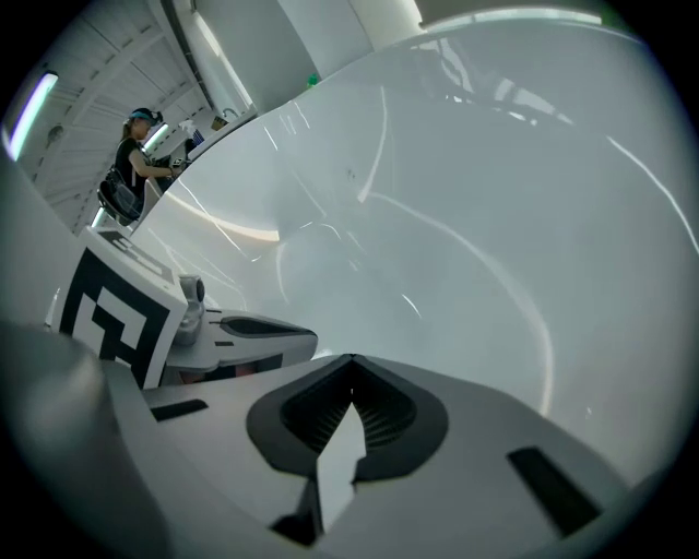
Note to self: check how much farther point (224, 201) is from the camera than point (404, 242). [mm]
297 millimetres
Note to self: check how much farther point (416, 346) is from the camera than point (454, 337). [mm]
50 millimetres
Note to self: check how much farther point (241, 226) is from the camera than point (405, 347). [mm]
358 millimetres
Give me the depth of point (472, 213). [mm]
154 millimetres
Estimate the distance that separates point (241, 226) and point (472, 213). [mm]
814 millimetres
